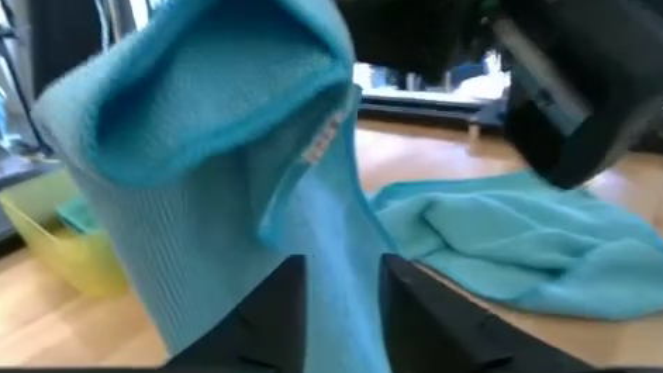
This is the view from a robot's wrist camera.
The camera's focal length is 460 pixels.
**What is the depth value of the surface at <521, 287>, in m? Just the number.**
0.348

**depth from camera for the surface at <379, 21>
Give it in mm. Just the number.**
168

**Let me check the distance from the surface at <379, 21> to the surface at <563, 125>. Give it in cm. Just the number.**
7.2

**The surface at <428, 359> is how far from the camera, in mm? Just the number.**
71

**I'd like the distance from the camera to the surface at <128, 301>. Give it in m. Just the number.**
0.371

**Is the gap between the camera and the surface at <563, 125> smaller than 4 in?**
No.

